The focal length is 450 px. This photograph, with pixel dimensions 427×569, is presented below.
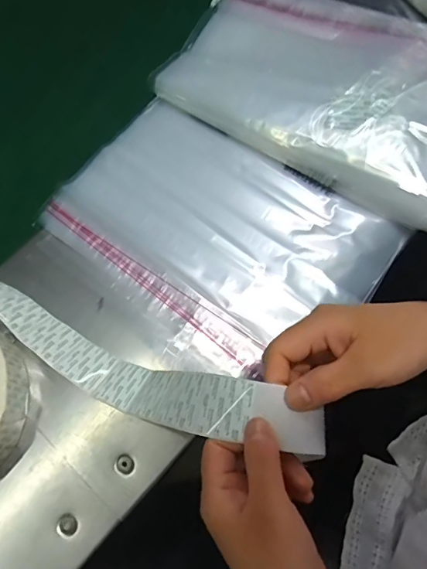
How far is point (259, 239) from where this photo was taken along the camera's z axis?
0.419 m

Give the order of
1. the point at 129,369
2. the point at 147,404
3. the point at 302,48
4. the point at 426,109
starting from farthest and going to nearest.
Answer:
the point at 302,48, the point at 426,109, the point at 129,369, the point at 147,404

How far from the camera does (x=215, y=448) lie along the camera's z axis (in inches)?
11.02

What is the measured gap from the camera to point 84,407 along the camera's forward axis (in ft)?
1.225

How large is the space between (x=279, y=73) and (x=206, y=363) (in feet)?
0.968

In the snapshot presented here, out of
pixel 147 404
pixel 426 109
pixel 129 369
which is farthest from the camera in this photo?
pixel 426 109

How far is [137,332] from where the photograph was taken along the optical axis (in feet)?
1.283

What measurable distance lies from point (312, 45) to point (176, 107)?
0.507 feet

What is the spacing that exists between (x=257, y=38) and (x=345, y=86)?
0.117 meters

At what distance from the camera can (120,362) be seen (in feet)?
1.233

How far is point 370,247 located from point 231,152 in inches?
6.54

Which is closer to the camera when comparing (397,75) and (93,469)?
(93,469)

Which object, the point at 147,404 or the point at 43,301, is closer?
the point at 147,404

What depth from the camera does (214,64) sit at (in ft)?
1.533

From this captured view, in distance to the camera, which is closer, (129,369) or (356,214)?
(129,369)

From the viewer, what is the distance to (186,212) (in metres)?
0.432

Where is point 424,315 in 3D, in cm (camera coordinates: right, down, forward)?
(13.3, 1.9, 28.3)

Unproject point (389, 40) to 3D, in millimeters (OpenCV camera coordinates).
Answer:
(178, -247, 453)

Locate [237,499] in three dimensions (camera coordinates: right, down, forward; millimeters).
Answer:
(14, 124, 259)

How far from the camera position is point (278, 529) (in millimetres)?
241

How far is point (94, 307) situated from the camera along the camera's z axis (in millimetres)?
401

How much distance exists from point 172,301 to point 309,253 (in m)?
0.132

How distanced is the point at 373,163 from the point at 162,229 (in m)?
0.205
